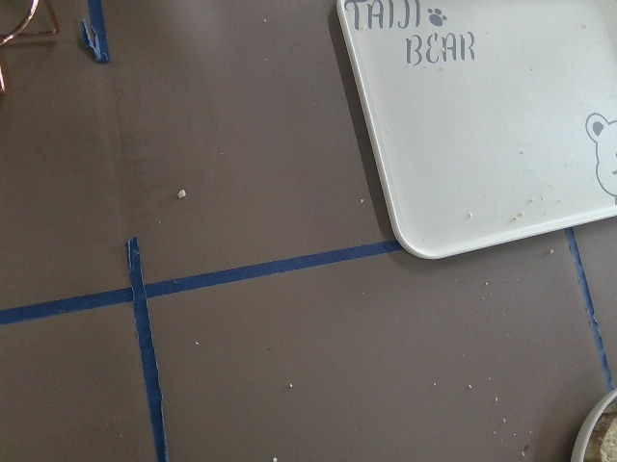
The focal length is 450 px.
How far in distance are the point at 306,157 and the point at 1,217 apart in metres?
0.222

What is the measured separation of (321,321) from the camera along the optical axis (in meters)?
0.351

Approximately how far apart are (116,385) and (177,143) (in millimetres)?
178

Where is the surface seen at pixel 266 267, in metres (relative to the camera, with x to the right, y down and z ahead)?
(-0.033, 0.026, 0.345)

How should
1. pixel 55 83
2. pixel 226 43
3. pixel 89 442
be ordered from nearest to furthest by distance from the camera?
pixel 89 442, pixel 55 83, pixel 226 43

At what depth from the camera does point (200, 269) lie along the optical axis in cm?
33.0

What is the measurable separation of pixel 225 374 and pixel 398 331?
14.3 centimetres

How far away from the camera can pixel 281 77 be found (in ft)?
1.235

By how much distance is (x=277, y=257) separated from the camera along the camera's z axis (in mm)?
349

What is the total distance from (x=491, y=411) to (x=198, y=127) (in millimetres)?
339

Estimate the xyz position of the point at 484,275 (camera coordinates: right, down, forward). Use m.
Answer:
(0.158, 0.038, 0.403)

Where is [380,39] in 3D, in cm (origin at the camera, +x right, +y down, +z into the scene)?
(6.5, -17.8, 41.0)

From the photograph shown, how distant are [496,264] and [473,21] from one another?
0.799 feet

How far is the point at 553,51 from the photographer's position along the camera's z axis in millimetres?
475

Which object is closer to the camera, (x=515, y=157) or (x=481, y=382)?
(x=481, y=382)

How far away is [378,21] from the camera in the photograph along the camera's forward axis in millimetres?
413

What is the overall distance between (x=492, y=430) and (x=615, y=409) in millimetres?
114

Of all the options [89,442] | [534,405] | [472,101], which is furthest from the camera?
[472,101]

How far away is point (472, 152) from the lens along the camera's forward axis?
1.379 ft

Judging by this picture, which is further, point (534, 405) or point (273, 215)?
point (534, 405)

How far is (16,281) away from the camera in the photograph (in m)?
0.295

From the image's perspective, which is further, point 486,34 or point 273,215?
point 486,34

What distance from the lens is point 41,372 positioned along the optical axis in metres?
0.290
